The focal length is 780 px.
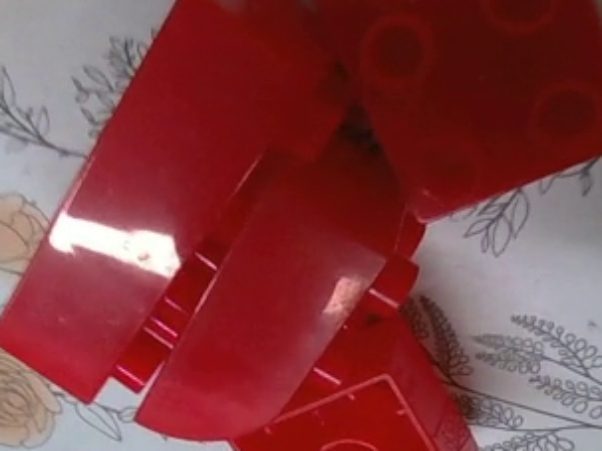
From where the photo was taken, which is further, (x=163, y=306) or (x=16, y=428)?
(x=16, y=428)

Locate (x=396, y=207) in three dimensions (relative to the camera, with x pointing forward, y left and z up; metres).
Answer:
(0.106, -0.013, 0.002)

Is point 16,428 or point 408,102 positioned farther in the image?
point 16,428

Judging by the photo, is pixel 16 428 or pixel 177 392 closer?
pixel 177 392

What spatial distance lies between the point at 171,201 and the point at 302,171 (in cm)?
1.8

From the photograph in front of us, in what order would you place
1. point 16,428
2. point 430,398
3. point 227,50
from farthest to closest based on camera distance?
1. point 16,428
2. point 430,398
3. point 227,50

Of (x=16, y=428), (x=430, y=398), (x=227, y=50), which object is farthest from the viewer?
(x=16, y=428)

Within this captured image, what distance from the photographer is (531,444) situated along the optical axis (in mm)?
143

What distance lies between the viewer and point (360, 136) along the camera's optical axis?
113 mm

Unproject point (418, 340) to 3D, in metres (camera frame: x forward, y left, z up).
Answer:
(0.139, -0.021, -0.021)

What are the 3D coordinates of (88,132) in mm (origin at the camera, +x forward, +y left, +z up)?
(138, 37, 16)

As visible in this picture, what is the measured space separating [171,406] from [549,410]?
7.0 cm

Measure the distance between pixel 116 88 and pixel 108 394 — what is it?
63 millimetres

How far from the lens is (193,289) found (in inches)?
4.35

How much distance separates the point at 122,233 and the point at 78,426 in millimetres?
74

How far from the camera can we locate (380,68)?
10.1 cm

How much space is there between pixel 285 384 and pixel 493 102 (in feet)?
0.16

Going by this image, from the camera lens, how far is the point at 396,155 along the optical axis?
106 millimetres

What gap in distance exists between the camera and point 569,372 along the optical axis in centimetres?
13.6

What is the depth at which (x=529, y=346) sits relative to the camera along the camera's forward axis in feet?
0.45

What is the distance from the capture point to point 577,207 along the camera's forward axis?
4.93 inches

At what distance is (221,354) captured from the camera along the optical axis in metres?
0.11

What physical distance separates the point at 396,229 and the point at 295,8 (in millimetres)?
32
